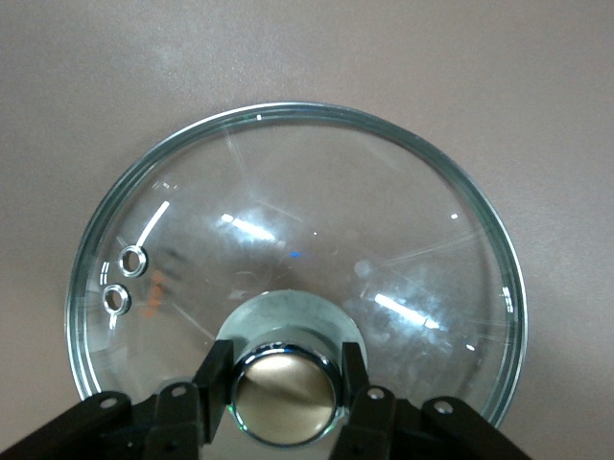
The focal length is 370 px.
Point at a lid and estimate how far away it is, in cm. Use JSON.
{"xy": [320, 200], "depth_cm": 19.2}
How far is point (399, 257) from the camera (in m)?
0.20
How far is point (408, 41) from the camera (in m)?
0.19
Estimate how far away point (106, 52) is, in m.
0.19
